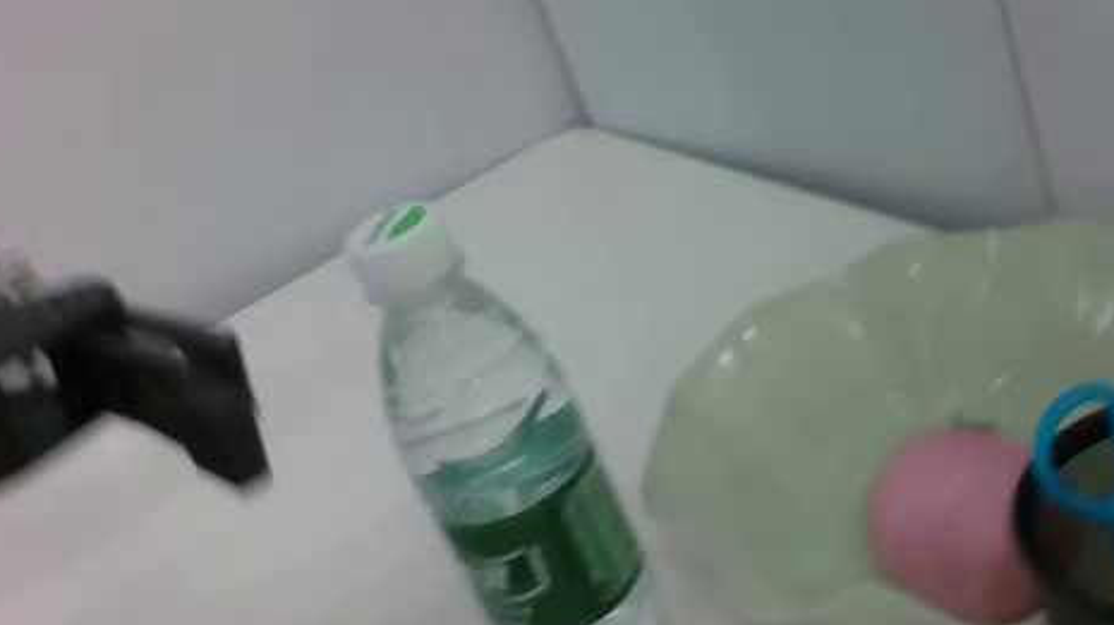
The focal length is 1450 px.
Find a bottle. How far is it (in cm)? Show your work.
Location: (511, 492)
Endpoints: (415, 484), (576, 404)
Span in the image = sqrt((576 - 415)^2 + (484 - 404)^2) = 180 px
Physical span ≈ 5.7 cm
Depth = focal length * physical span / span in the image = 1450 * 5.7 / 180 = 45.9 cm
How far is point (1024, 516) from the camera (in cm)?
35.3
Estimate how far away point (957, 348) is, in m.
0.571
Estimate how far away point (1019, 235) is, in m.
0.565
